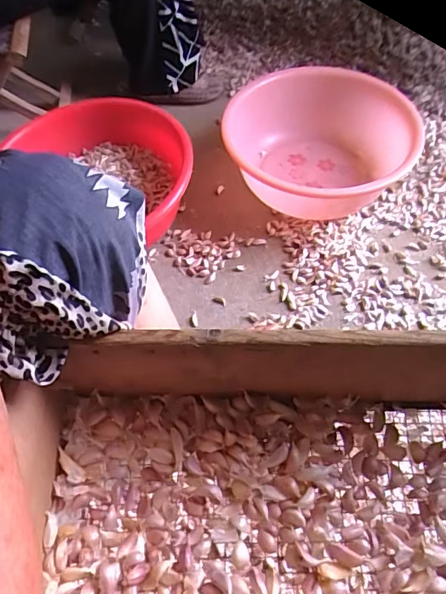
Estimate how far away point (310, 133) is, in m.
0.830
